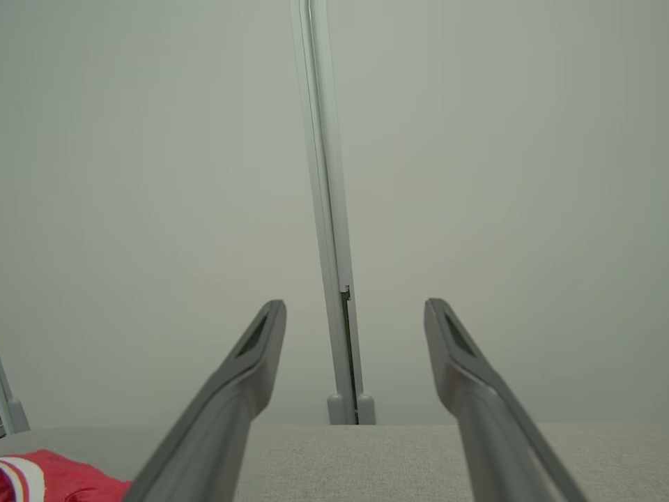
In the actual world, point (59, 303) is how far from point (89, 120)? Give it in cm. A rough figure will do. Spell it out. Forty-six centimetres
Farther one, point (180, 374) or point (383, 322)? Point (180, 374)
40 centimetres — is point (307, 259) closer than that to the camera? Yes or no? No
